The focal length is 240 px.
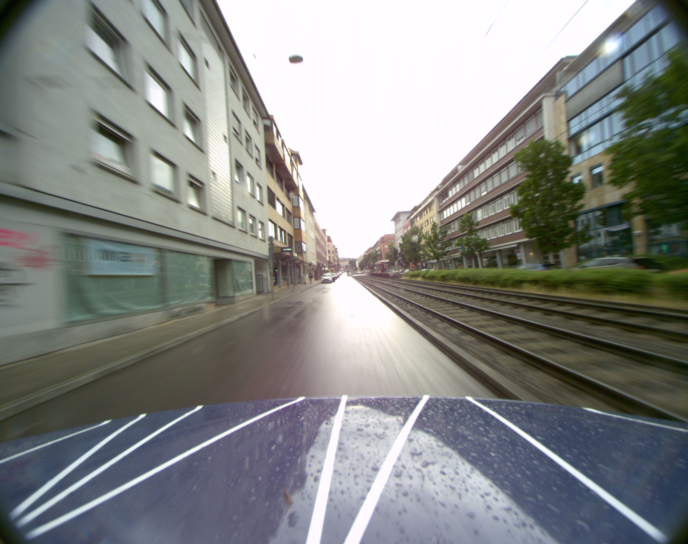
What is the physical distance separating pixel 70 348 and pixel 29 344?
0.73 m

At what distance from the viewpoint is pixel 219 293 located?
13191mm

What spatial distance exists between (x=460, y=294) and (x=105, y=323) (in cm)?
1356

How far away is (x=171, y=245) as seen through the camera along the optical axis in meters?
8.60

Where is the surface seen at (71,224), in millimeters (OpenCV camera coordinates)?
(-6199, -1121, 5457)

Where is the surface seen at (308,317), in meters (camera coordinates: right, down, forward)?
(-1.42, 1.66, 9.35)

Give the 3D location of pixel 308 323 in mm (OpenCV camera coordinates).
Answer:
(-1244, 1645, 8125)

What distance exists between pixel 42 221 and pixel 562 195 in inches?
1052

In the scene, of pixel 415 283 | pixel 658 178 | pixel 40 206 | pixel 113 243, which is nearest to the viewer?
pixel 40 206

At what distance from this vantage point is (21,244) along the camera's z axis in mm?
4598

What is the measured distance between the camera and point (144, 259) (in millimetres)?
7518

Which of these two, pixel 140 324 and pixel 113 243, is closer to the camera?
pixel 113 243

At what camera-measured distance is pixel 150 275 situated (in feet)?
25.0

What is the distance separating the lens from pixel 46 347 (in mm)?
4891

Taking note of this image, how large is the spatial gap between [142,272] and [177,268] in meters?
1.60

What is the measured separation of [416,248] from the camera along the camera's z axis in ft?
192

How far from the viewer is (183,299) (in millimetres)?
9087

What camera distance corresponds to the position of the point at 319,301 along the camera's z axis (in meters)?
14.5

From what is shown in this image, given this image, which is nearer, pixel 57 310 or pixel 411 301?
pixel 57 310

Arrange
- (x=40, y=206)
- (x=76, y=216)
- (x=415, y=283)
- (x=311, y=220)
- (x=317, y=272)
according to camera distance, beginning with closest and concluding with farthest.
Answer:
(x=40, y=206), (x=76, y=216), (x=415, y=283), (x=311, y=220), (x=317, y=272)

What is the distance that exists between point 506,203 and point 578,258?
11.6m

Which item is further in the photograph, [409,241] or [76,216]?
[409,241]

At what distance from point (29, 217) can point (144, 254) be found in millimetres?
2775
